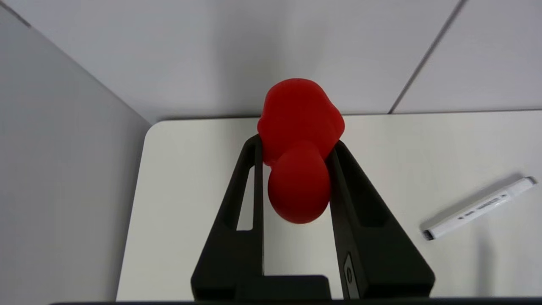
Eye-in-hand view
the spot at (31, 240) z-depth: 24 cm
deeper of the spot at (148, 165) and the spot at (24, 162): The spot at (148, 165)
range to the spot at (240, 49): 29 cm
